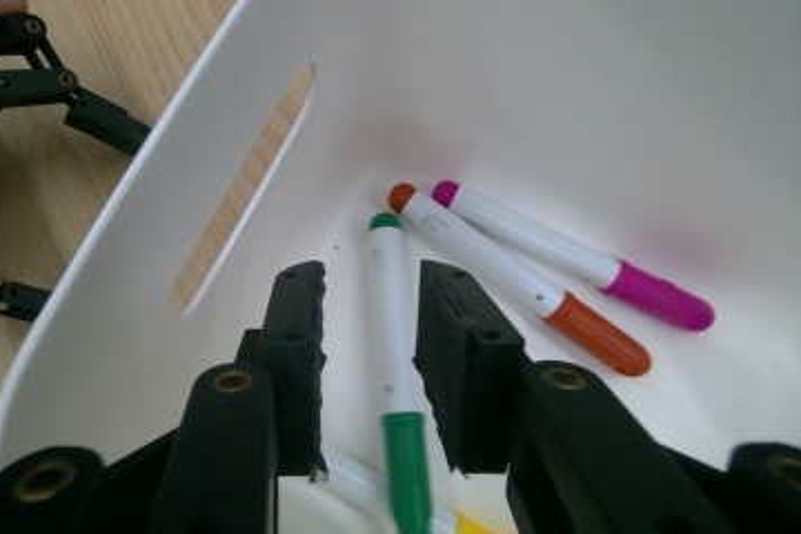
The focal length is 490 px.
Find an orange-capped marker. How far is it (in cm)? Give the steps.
Pixel: (539, 294)
Opposite edges: (393, 192), (646, 369)
Span in the image = √((646 - 393)² + (369 - 192)²) = 309 px
True span ≈ 14.2 cm
Distance = focal length · true span / span in the image = 490 · 14.2 / 309 = 22.5 cm
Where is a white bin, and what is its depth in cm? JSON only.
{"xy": [608, 110], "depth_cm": 17.0}
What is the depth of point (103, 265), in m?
0.086
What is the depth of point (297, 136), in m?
0.155
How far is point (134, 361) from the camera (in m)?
0.113
